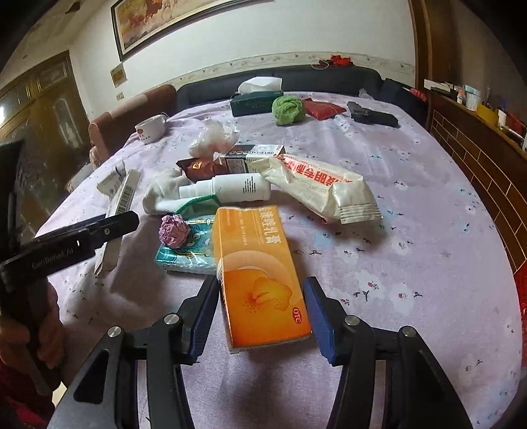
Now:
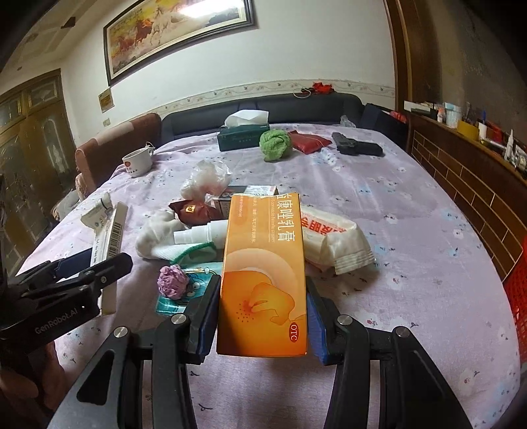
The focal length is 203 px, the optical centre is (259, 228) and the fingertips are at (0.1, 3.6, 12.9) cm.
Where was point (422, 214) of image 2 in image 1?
[434, 185]
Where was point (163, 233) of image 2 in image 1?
[168, 188]
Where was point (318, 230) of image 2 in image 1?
[324, 181]
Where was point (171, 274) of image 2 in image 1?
[172, 222]
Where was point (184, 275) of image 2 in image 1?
[185, 225]
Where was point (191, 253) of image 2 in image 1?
[194, 205]
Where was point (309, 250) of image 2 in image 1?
[313, 200]
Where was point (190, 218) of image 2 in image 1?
[196, 174]
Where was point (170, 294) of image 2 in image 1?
[170, 243]
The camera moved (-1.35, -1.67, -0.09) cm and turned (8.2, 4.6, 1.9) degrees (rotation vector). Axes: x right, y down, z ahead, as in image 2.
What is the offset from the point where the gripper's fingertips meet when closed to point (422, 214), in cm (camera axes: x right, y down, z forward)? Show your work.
In image 1: (434, 185)
Lens distortion: too large to triangulate
Estimated depth ≈ 22.1 cm
Right of the camera ≈ 23.3 cm
Down from the camera ≈ -1.9 cm
Offset = (right, down, depth) - fingertips = (23.3, -1.9, 22.1) - (0.1, 3.6, 12.9) = (23.2, -5.5, 9.2) cm
Between the fingers? no
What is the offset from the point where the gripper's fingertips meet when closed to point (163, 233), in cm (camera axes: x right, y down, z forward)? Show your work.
In image 1: (168, 188)
Lens distortion: small
With the camera's turn undone = (168, 188) rotated by (-8.2, -4.6, -1.9) degrees = (149, 220)
Disparity in x = 149 - 163 = -14 px
Pixels from centre = 149 - 259 = -110 px
Depth = (focal length × move right - pixels from centre × move ahead) / disparity = (203 × (-1.35) - (-110) × (-0.09)) / (-14) = (-274.05 - 9.9) / (-14) = -283.95 / (-14) = 20.3 cm
Right of the camera ≈ -10.5 cm
Down from the camera ≈ 0.5 cm
Offset = (right, down, depth) - fingertips = (-10.5, 0.5, 20.3) - (0.1, 3.6, 12.9) = (-10.6, -3.1, 7.4) cm
Between the fingers? no
